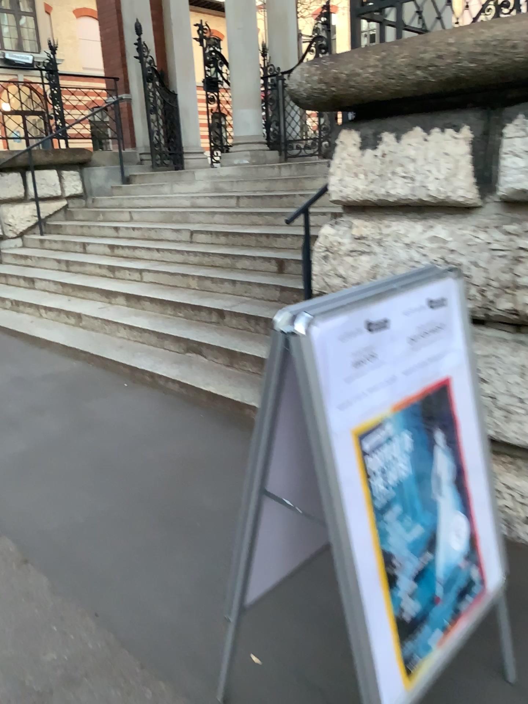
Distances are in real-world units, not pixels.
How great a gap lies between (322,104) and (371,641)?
1.99 m

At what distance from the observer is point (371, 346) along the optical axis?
1.20 meters

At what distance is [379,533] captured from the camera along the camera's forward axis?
50.9 inches

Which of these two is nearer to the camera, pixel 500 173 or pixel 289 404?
pixel 289 404

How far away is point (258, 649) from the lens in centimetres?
178

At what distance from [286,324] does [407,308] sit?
0.29 metres

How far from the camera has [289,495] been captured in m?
1.33

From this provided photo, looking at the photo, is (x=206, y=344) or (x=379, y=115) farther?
(x=206, y=344)

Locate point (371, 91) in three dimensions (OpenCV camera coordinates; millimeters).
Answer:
(410, -959, 2215)

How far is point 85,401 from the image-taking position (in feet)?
12.0

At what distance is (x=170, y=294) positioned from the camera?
4.70 m

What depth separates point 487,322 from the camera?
7.17ft

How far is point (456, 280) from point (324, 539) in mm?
800

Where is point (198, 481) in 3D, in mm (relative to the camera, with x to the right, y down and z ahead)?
(-302, 638, 2727)

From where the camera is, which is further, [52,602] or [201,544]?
[201,544]

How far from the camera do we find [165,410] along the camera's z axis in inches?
137

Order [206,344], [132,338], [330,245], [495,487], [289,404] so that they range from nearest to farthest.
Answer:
[289,404] → [495,487] → [330,245] → [206,344] → [132,338]

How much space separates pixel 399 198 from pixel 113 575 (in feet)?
5.88

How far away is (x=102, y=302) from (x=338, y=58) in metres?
3.18

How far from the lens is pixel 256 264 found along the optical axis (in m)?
4.66

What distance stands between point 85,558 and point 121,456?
2.58ft

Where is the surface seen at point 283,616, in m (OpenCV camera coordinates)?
(0.07, 0.88, 1.90)

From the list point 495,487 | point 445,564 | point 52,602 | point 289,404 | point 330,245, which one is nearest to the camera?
point 289,404
